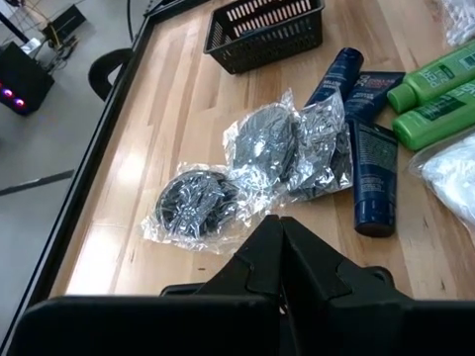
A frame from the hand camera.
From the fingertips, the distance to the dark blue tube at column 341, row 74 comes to twenty-six centimetres.
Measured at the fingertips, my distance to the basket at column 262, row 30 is thirty-three centimetres.
